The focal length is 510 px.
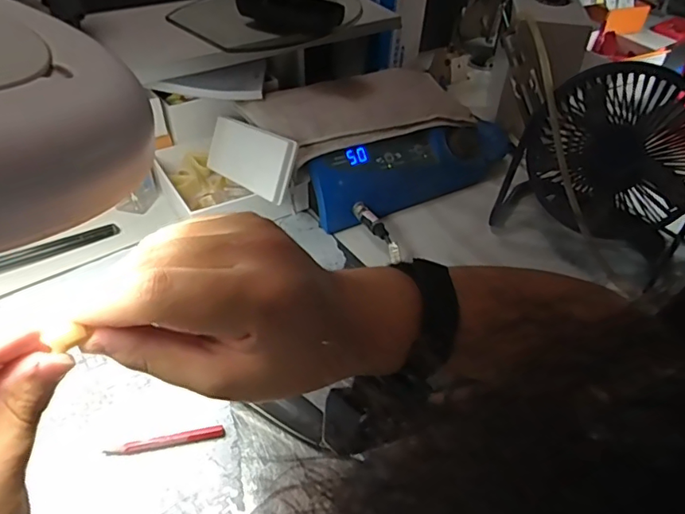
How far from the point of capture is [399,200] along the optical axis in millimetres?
563

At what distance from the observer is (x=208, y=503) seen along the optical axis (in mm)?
340

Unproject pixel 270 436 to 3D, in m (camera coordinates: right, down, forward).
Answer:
(-0.051, 0.128, 0.368)

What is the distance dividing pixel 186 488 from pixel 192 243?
216mm

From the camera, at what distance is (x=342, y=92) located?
58.6 cm

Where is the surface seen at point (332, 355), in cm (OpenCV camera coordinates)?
(-0.4, 4.5, 23.5)

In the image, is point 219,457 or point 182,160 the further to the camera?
point 182,160

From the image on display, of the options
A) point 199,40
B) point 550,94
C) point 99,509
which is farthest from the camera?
point 199,40

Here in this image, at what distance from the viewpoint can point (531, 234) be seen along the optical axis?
21.68 inches

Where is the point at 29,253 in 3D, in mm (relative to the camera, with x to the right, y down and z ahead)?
(-286, -3, 492)

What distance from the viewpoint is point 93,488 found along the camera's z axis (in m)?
0.343

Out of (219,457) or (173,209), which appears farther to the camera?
(173,209)

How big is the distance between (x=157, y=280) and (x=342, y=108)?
1.336ft

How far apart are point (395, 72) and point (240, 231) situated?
498 millimetres

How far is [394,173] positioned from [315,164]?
0.295 feet

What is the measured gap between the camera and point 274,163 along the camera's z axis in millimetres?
474

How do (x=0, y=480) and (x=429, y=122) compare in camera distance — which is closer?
(x=0, y=480)

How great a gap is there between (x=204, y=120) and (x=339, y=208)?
0.616ft

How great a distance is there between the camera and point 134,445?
1.186 ft

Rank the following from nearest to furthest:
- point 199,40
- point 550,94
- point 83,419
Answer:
point 83,419 → point 550,94 → point 199,40

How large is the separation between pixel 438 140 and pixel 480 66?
0.384 m

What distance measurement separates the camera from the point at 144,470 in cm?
35.4

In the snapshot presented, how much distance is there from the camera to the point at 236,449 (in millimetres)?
363
